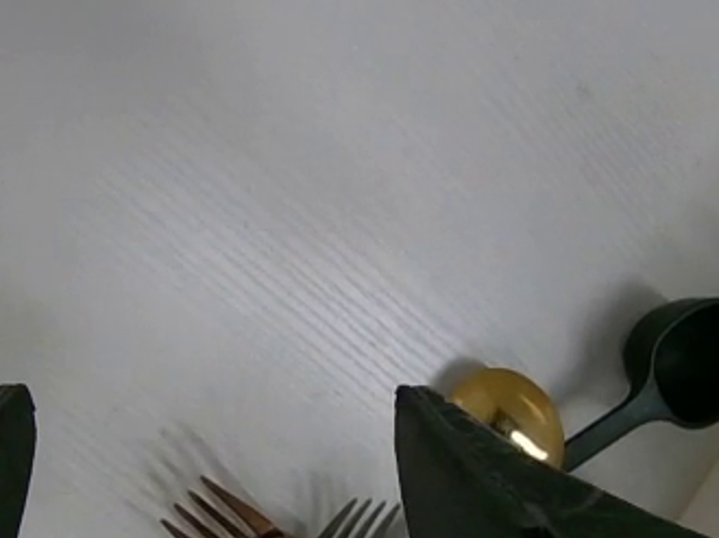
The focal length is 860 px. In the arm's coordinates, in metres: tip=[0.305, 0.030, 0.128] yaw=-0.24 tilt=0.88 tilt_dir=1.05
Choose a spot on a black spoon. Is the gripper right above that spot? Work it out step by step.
Black spoon: pixel (693, 353)
Where the gripper would land: (97, 342)
Error right in the picture ≈ 0.217 m
Error up in the picture ≈ -0.011 m
Picture right, in the arm's axes = (cos(yaw), sin(yaw)) = (cos(-0.24), sin(-0.24)) = (0.971, -0.238)
Picture up, in the arm's axes = (-sin(yaw), cos(yaw)) = (0.238, 0.971)
Move = error right * picture right + error up * picture up = 0.217 * (0.971, -0.238) + (-0.011) * (0.238, 0.971) = (0.208, -0.062) m
Goal = tip + move = (0.305, 0.030) + (0.208, -0.062) = (0.513, -0.032) m
Length of the move = sqrt(0.208^2 + (-0.062)^2) = 0.217 m
Lined up (within 0.02 m)? 0.217 >= 0.02, so no
